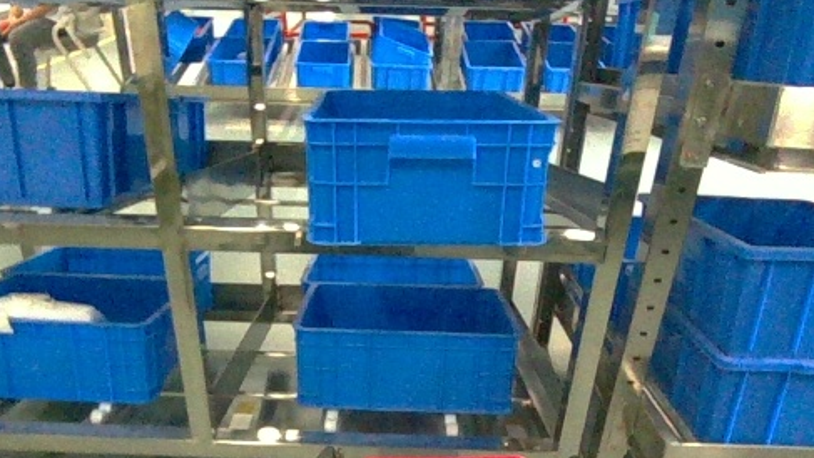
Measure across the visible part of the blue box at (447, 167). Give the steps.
Physical span ≈ 30.4 cm
Opposite edges: (308, 167), (547, 167)
Span in pixels = 547 - 308 = 239 px
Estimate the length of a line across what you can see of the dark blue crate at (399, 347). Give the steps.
Physical span ≈ 40.5 cm
Opposite edges: (295, 345), (514, 351)
Span in pixels = √((514 - 295)² + (351 - 345)²) = 219 px
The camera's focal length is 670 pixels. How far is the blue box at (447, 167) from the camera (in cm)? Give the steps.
Distance from the camera = focal length · physical span / span in pixels = 670 · 30.4 / 239 = 85.2 cm
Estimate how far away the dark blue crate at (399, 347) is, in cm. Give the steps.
Distance from the camera = focal length · physical span / span in pixels = 670 · 40.5 / 219 = 123.9 cm
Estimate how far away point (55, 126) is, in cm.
99.3
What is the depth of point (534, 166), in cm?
85.0
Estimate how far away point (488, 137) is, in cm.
82.7
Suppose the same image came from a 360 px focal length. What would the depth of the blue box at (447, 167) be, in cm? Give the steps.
Distance from the camera = focal length · physical span / span in pixels = 360 · 30.4 / 239 = 45.8 cm
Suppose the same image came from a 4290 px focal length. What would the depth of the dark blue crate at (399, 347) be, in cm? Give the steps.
Distance from the camera = focal length · physical span / span in pixels = 4290 · 40.5 / 219 = 793.4 cm
